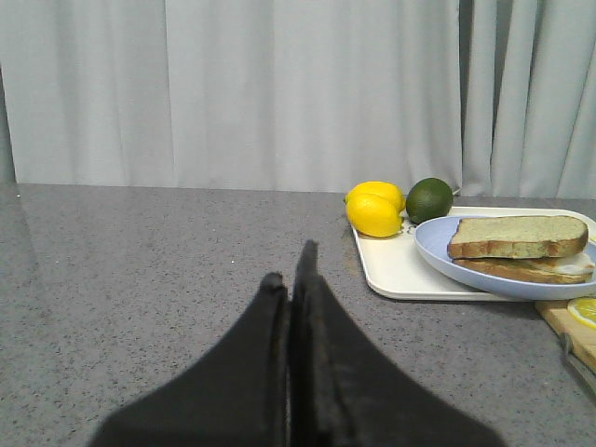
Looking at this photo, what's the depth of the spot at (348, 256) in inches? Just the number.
23.9
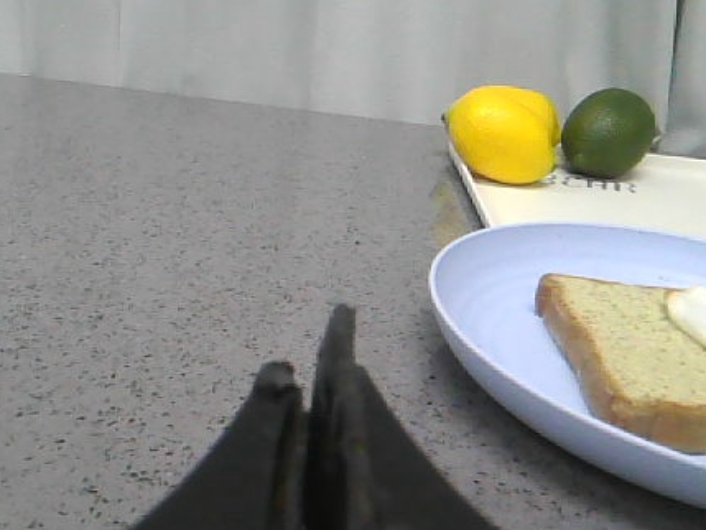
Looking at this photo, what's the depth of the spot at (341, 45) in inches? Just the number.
29.7
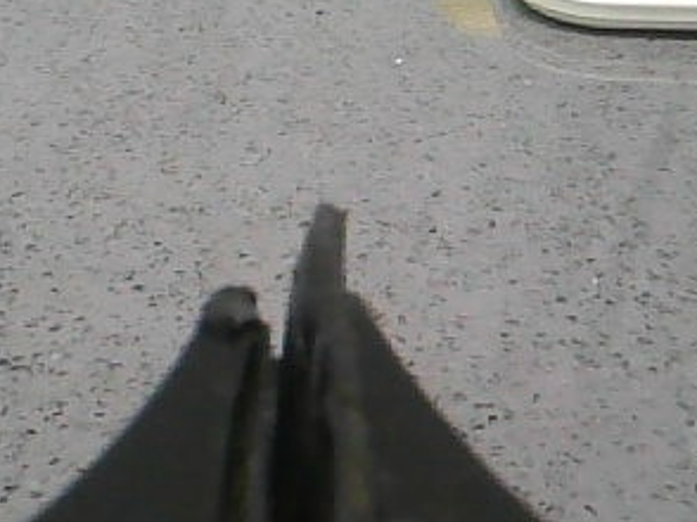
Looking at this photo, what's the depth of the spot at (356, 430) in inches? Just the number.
3.4
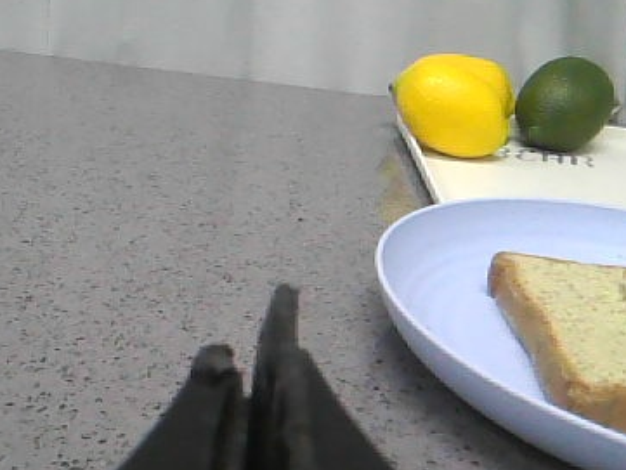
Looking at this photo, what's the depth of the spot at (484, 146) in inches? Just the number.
23.3
